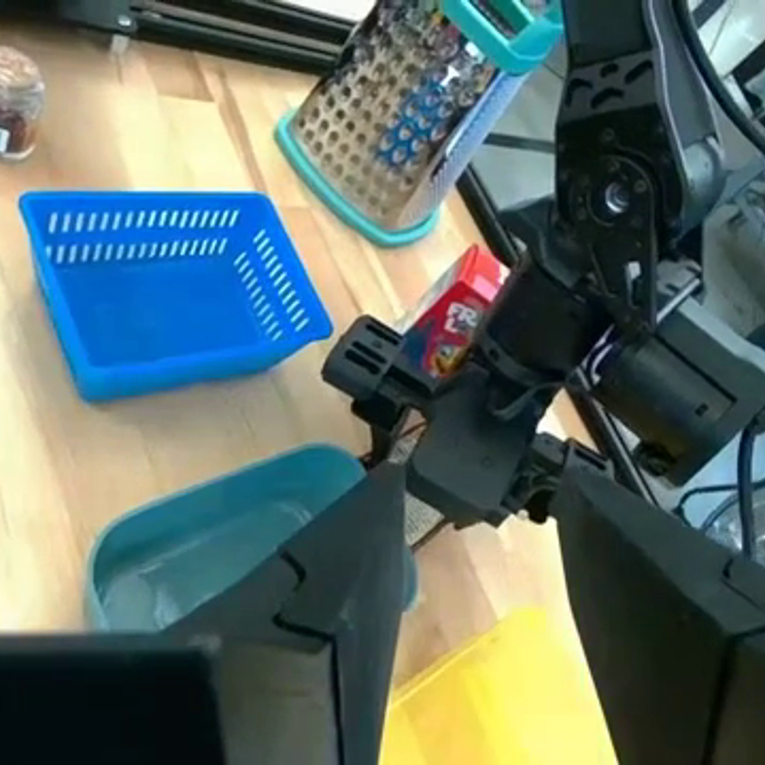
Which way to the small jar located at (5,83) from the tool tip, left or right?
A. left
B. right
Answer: A
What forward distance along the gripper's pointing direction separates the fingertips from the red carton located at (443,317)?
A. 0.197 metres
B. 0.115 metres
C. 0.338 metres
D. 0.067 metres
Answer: C
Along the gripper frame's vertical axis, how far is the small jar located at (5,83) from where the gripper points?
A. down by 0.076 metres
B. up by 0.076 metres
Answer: B
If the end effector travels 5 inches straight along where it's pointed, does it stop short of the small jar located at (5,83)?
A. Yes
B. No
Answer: A
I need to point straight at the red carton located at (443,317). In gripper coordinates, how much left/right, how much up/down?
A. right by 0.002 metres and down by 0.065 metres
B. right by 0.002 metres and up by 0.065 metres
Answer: A
